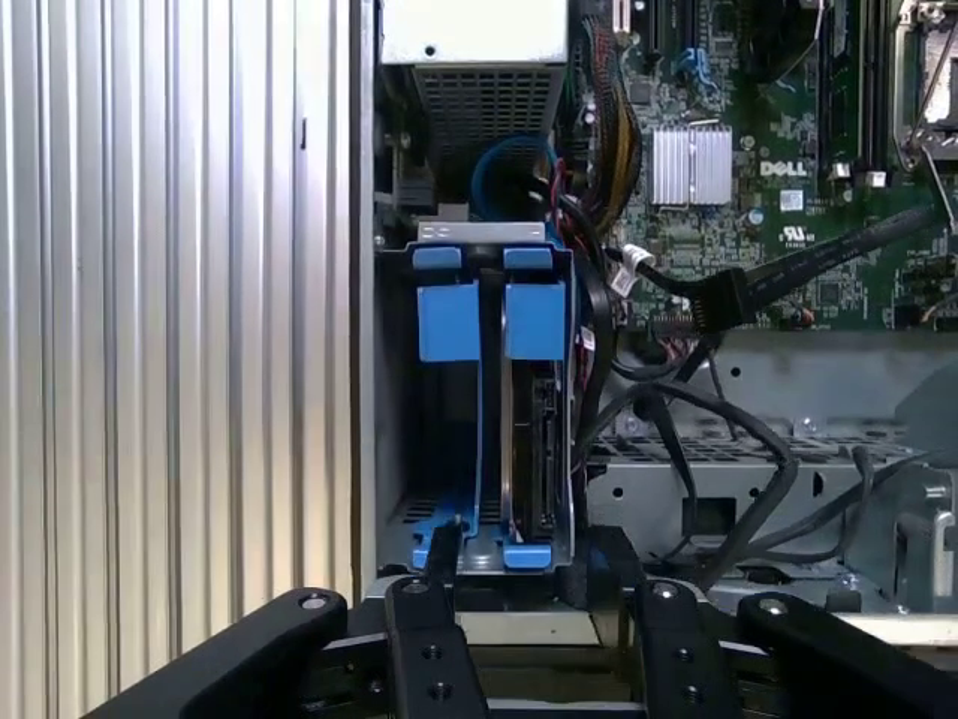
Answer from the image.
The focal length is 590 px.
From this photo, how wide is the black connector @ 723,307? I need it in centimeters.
1.5 cm
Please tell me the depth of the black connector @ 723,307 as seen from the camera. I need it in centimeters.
14.4 cm
